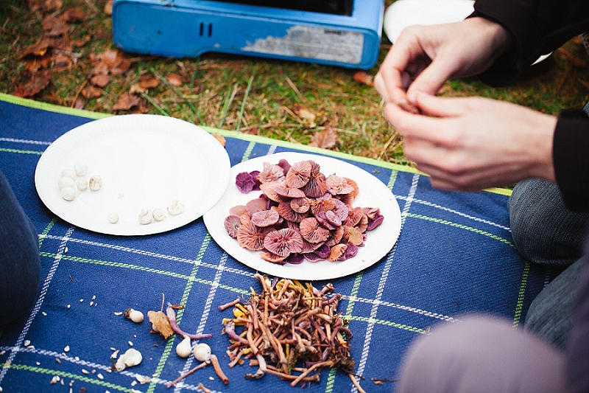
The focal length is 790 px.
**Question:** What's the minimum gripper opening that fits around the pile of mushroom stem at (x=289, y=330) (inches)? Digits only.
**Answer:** 5.1

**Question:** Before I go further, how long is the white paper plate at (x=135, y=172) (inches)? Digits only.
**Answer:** 9.2

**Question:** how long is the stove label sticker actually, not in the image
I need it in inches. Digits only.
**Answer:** 7.0

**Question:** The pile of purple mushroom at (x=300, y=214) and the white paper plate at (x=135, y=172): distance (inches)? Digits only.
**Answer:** 8.6

